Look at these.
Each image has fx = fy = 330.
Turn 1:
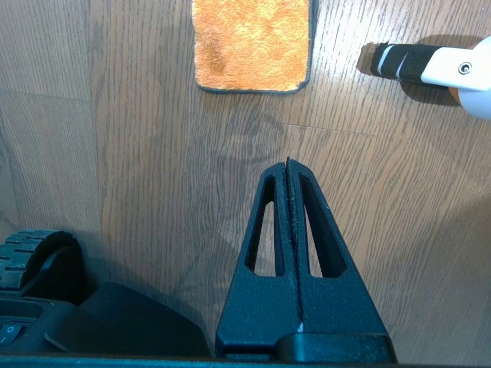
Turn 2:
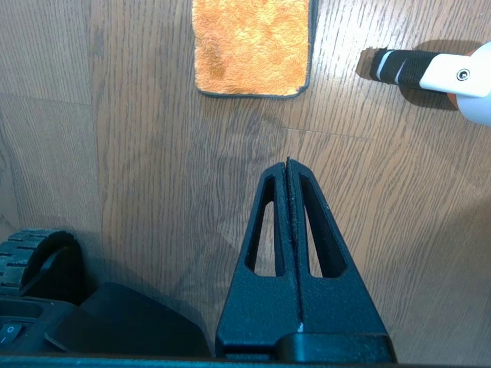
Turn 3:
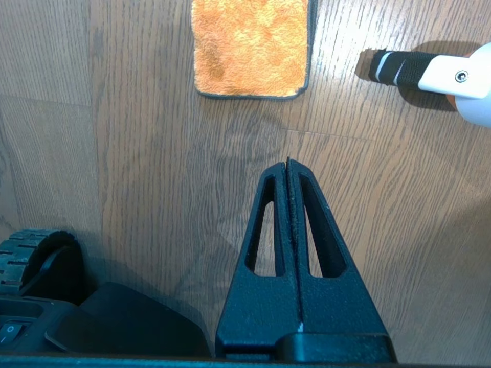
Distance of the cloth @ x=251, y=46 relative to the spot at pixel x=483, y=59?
23.7 cm
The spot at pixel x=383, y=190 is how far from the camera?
45.2 cm
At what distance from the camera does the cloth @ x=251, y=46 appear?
38.9 cm
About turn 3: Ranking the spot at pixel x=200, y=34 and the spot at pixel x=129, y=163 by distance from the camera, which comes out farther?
the spot at pixel x=129, y=163
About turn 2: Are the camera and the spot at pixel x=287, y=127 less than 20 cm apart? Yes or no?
no
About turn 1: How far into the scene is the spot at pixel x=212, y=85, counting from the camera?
40.5 cm
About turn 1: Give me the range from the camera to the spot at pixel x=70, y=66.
42.3 cm
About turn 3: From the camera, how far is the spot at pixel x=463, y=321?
52.8 cm
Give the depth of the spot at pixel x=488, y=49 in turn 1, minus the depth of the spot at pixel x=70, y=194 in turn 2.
-22.7 cm
